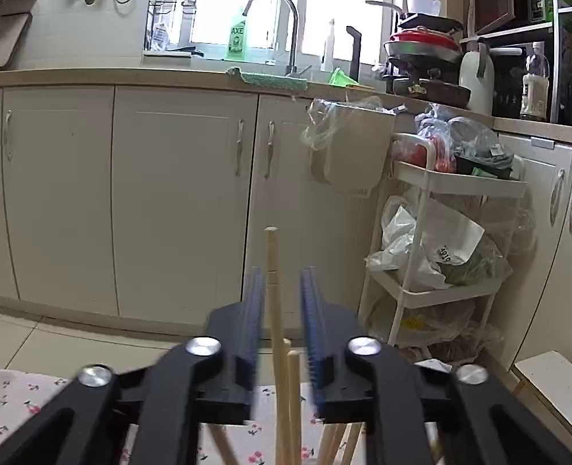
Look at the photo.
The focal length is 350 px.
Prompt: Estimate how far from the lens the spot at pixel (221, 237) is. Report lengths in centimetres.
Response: Roughly 94.7 centimetres

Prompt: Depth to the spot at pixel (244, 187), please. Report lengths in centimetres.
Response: Roughly 90.7 centimetres

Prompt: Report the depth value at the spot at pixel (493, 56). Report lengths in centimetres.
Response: Roughly 106.2 centimetres

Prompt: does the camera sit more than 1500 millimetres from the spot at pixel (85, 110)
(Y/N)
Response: N

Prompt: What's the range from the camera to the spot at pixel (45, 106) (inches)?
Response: Roughly 29.3 inches

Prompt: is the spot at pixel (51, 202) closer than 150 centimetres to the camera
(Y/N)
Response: Y

